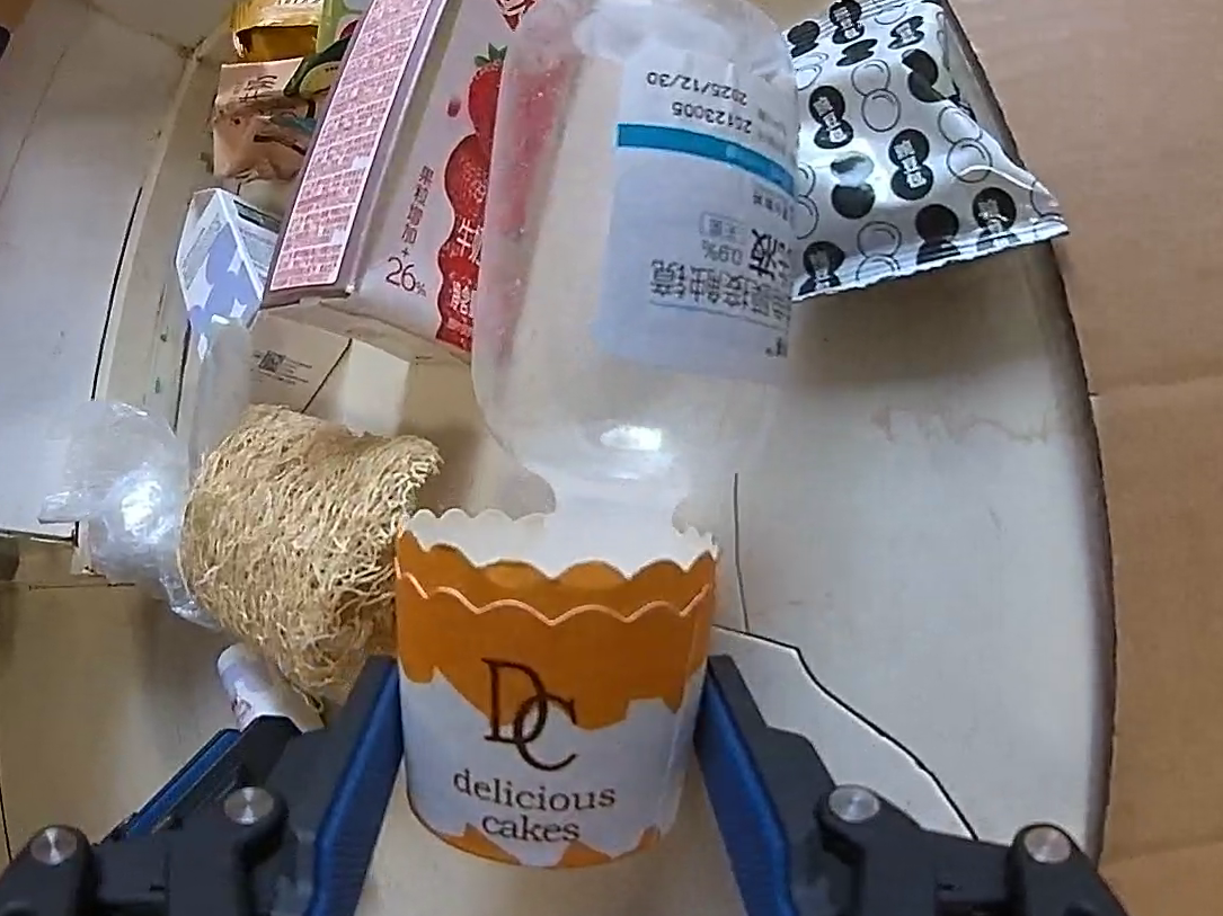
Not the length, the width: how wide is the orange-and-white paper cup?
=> 4 centimetres
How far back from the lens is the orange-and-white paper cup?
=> 9 centimetres
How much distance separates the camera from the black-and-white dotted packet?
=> 10 centimetres
